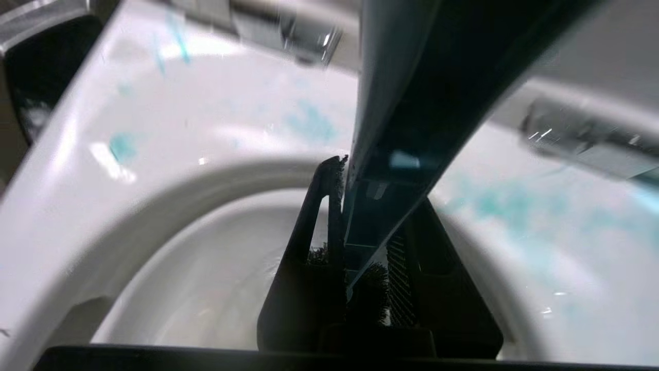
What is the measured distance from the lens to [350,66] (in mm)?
196

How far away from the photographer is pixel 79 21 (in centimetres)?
37.9

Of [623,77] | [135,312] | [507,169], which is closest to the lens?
[623,77]

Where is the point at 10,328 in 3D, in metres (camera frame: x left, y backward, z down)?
(0.164, -0.167, 0.074)

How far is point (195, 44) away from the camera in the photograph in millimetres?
204

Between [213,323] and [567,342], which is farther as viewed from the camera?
[213,323]

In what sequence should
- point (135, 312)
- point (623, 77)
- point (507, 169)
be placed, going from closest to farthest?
point (623, 77) < point (507, 169) < point (135, 312)

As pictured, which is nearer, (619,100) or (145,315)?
(619,100)

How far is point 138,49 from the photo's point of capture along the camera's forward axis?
20.4 cm

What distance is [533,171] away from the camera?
180 millimetres

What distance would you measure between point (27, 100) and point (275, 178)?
1.217 feet

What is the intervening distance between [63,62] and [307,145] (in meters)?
0.415

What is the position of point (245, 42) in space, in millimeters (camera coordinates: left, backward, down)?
(53, -204, -88)

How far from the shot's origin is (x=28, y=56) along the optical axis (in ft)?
1.257

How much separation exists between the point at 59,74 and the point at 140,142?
0.338 metres

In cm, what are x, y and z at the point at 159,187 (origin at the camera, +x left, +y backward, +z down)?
(9.7, -18.6, 0.1)

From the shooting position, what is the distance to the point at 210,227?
25.3cm

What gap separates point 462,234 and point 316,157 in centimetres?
9.1

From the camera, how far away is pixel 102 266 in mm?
199

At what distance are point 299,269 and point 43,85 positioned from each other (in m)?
0.488

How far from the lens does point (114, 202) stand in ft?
0.601

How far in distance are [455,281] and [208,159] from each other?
0.500 ft
